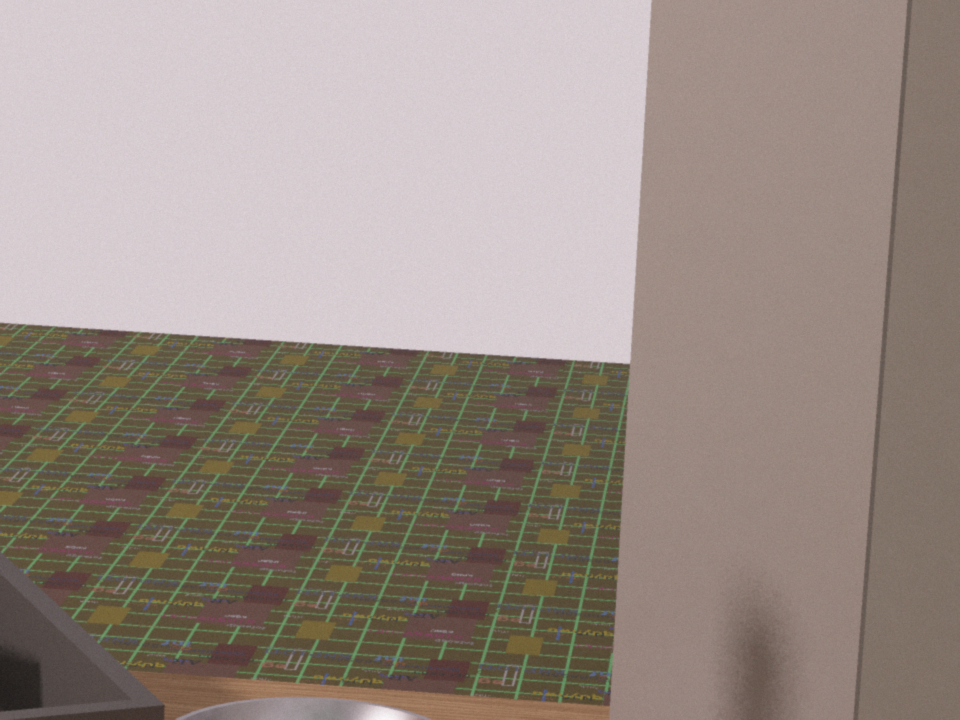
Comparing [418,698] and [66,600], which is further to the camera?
[66,600]

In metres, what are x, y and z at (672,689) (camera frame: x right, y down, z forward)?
(0.088, 0.150, 1.446)

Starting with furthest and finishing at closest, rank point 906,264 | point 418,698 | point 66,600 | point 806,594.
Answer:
point 66,600 > point 418,698 > point 806,594 > point 906,264

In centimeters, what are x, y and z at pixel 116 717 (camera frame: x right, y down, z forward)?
(-16.7, 16.4, 145.9)

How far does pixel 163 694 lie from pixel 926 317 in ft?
2.047

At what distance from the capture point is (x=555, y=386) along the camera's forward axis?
5.740 m

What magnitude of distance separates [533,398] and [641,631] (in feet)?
13.653

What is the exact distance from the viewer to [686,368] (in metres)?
1.421

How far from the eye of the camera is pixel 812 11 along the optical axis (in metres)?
1.303

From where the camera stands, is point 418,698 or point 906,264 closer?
point 906,264

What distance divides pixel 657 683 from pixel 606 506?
3.458 metres

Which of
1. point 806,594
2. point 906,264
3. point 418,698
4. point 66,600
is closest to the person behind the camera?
point 906,264

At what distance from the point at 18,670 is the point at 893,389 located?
58.0 cm

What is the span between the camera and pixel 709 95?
1.390m

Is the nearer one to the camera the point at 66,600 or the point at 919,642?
the point at 919,642

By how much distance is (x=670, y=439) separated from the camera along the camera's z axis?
4.718ft

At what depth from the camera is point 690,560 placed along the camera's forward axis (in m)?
1.424

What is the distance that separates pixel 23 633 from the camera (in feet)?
5.352

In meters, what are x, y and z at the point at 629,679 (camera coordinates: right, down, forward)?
(0.070, 0.150, 1.488)

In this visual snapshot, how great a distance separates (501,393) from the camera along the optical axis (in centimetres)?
566.2

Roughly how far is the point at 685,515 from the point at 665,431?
0.041 m

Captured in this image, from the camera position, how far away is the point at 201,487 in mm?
4911

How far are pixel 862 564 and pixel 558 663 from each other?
2848 mm
